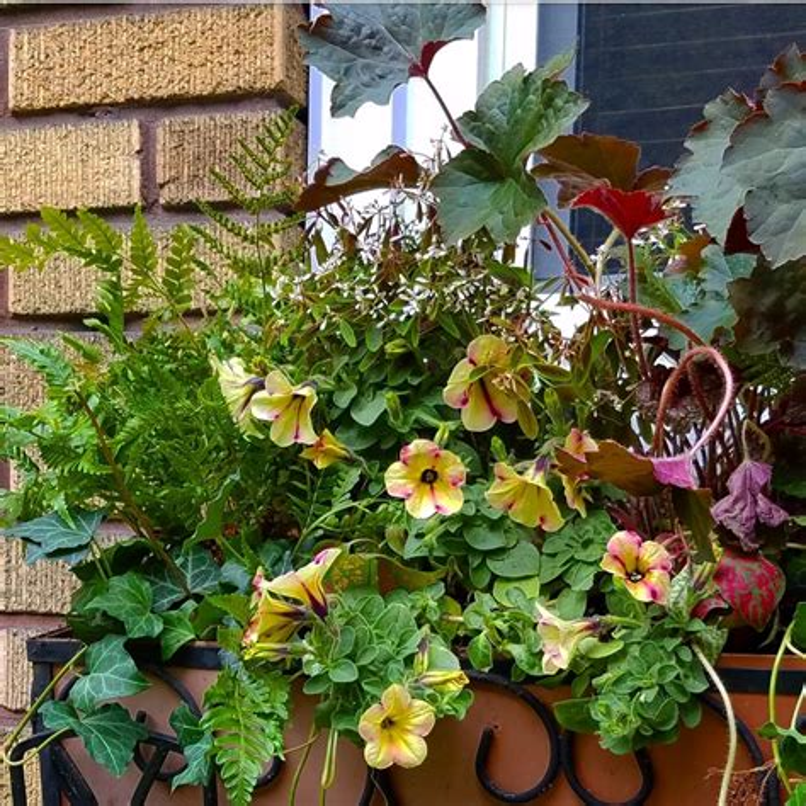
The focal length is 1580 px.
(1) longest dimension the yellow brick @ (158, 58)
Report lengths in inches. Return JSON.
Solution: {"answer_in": 8.1}
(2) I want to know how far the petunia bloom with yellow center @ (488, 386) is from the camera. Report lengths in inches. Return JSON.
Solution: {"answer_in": 33.7}
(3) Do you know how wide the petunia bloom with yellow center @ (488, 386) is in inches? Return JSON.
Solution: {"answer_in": 2.2}
